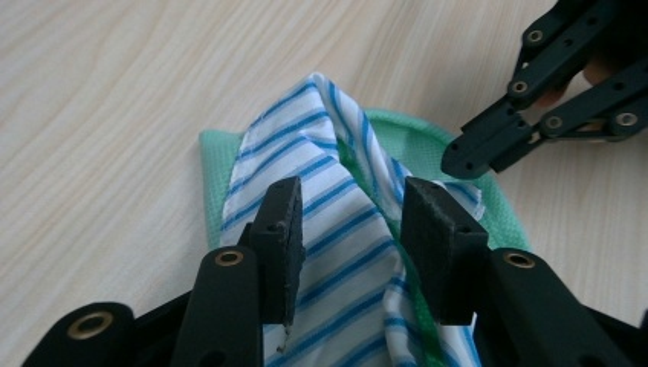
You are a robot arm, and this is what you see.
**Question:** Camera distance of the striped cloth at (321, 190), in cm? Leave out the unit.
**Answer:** 11.6

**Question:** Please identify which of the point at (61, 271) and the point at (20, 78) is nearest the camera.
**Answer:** point at (61, 271)

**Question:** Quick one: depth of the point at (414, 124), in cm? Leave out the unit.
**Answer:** 19.2

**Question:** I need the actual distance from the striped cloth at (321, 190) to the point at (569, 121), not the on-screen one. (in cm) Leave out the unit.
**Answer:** 10.6

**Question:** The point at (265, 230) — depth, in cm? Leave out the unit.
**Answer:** 7.3

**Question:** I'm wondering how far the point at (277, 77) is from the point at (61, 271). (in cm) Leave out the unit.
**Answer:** 14.8

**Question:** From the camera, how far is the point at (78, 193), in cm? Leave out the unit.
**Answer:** 15.8

